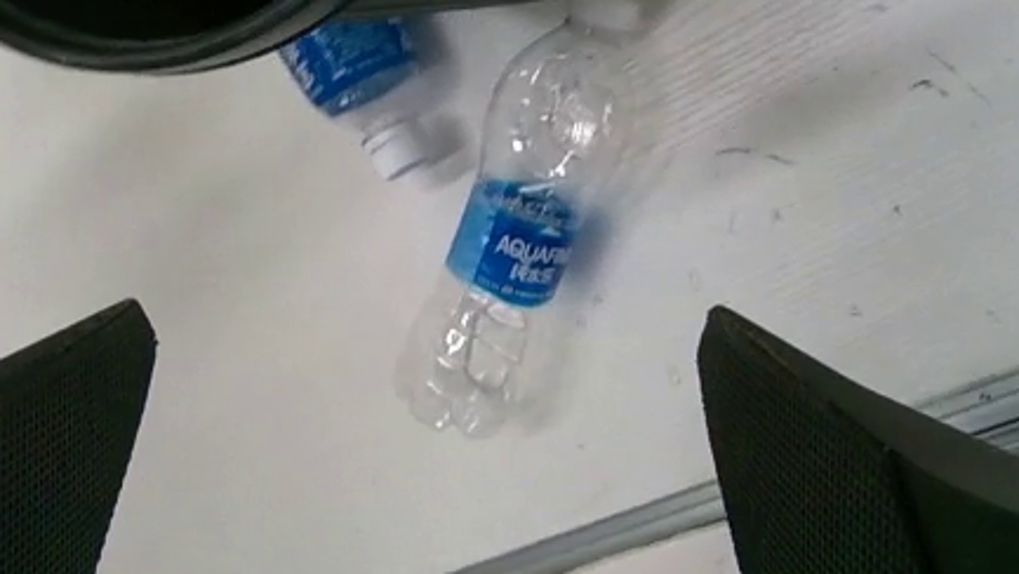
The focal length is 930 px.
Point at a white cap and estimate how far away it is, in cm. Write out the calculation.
Location: (401, 147)
Edges: (372, 163), (425, 136)
Span in the image = sqrt((425 - 372)**2 + (163 - 136)**2) = 59 px
Real span ~ 2.9 cm
Distance from the camera = focal length * real span / span in the image = 930 * 2.9 / 59 = 45.7 cm
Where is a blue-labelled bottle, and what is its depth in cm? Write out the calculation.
Location: (558, 114)
Edges: (473, 193), (579, 231)
Span in the image = sqrt((579 - 473)**2 + (231 - 193)**2) = 113 px
Real span ~ 5.3 cm
Distance from the camera = focal length * real span / span in the image = 930 * 5.3 / 113 = 43.6 cm
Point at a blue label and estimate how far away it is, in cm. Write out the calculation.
Location: (511, 252)
Edges: (494, 295), (535, 187)
Span in the image = sqrt((535 - 494)**2 + (295 - 187)**2) = 116 px
Real span ~ 5.4 cm
Distance from the camera = focal length * real span / span in the image = 930 * 5.4 / 116 = 43.3 cm
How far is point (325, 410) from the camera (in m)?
0.56
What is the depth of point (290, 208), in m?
0.55
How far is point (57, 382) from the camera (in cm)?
11.7
